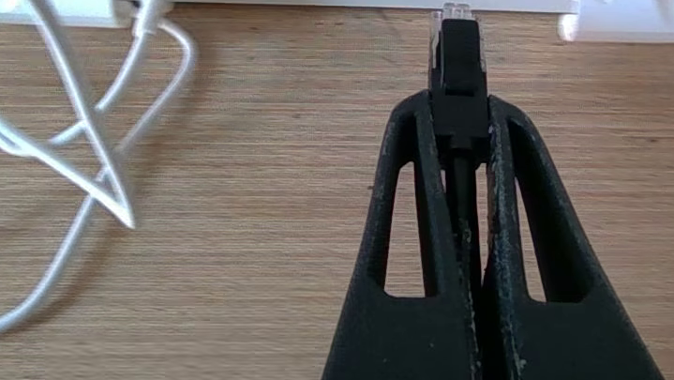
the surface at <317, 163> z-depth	16.1cm.
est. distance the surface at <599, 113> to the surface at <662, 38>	2.6cm.
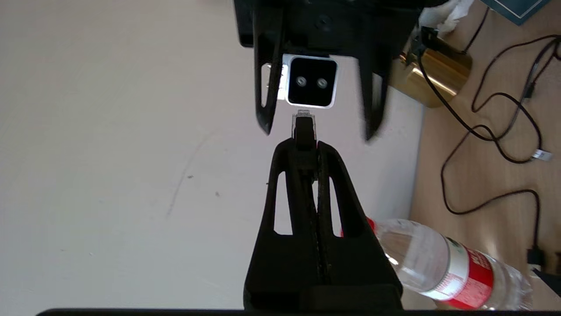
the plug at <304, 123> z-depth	11.9cm.
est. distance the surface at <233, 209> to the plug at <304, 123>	32.0cm.
